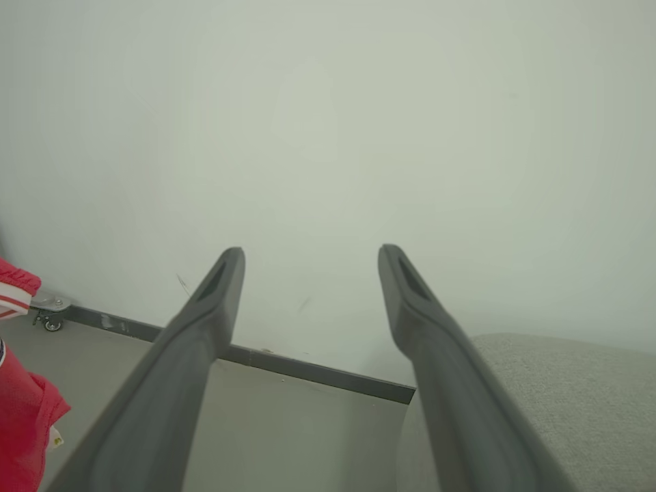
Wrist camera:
Question: From where this photo was taken, how far away is the spot at pixel (278, 445)?
[1] 1101 mm [2] 619 mm [3] 1960 mm [4] 347 mm
Answer: 2

Question: I'd like the distance from the camera to the spot at pixel (137, 204).
[1] 675 mm [2] 1215 mm
Answer: 1

Question: Is the spot at pixel (240, 130) out past 300 mm from the camera?
[1] No [2] Yes
Answer: 2

Question: Which one is more in the foreground, the spot at pixel (368, 76) or the spot at pixel (31, 359)?
[1] the spot at pixel (368, 76) [2] the spot at pixel (31, 359)
Answer: 1

